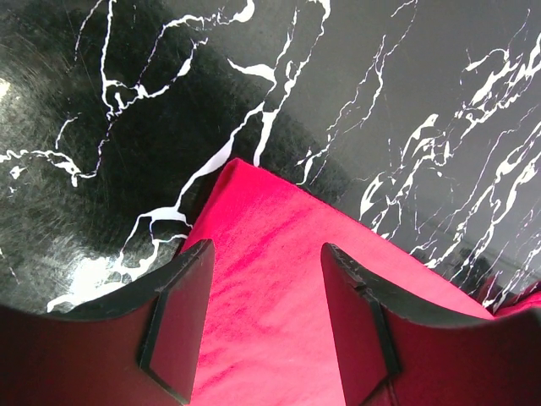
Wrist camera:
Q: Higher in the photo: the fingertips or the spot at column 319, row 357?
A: The fingertips
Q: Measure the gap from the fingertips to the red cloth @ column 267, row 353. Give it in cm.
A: About 10.6cm
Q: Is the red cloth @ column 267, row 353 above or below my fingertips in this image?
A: Below
